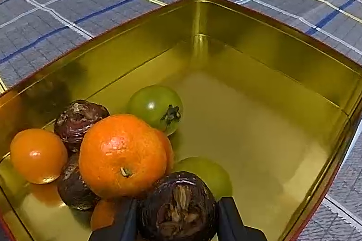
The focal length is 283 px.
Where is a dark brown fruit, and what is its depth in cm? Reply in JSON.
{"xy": [178, 211], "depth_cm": 10.7}
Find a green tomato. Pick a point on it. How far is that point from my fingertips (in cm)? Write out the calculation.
Where the fingertips would meet: pixel (177, 210), depth ≈ 12.9 cm
Green tomato: pixel (155, 107), depth ≈ 17.0 cm
Forward = object depth - fingertip depth = 17.0 - 12.9 = 4.1 cm
Right of the fingertips ≈ -1.3 cm
Down from the fingertips ≈ -5.2 cm
Distance = √(forward² + right² + down²) = √(4.1² + (-1.3)² + (-5.2)²) = 6.7 cm
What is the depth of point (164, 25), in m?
0.236
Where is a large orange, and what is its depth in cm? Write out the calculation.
Location: (123, 155)
Edges: (88, 186), (154, 128)
Size in pixels = √((154 - 88)² + (186 - 128)²) = 88 px
Real size ≈ 3.9 cm
Depth = focal length · real size / size in pixels = 283 · 3.9 / 88 = 12.5 cm
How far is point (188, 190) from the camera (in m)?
0.112
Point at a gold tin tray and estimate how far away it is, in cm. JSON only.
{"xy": [270, 50], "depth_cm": 23.4}
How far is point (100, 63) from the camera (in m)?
0.209
